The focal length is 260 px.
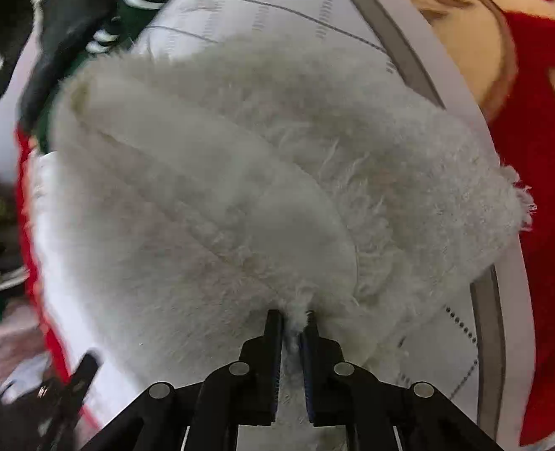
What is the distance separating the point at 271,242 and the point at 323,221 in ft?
0.08

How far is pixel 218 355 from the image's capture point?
0.342 ft

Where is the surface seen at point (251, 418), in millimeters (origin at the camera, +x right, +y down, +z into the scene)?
(-8, 51, 56)

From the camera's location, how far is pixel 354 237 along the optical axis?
11.4 centimetres

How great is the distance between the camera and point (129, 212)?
0.13 meters

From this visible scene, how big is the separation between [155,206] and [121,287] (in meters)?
0.05

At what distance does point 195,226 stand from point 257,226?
31 millimetres

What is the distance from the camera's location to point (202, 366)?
0.339ft

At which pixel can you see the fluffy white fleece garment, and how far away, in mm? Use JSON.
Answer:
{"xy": [217, 201], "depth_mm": 123}

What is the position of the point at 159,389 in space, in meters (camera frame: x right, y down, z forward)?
(-0.035, 0.046, 0.058)

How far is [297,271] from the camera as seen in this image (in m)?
0.11

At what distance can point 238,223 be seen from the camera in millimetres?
121

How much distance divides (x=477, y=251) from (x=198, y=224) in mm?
144

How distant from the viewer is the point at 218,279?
0.11 meters

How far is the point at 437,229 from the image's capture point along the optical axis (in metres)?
0.11
